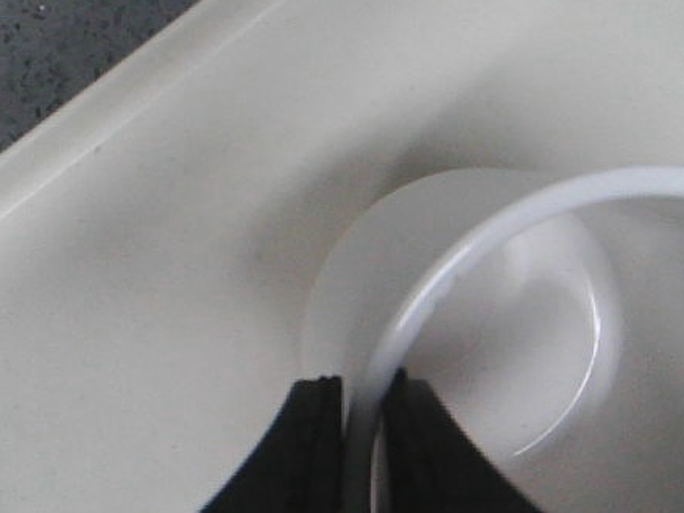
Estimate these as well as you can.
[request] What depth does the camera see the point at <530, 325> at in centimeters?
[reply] The depth of the point at <530, 325> is 19.0 centimetres.
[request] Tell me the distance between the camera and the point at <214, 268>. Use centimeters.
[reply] The distance from the camera to the point at <214, 268> comes out to 20.8 centimetres.
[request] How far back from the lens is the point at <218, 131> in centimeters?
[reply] Measured from the camera, the point at <218, 131> is 20.9 centimetres away.
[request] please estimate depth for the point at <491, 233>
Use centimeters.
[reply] From the lens, the point at <491, 233> is about 10.3 centimetres away.
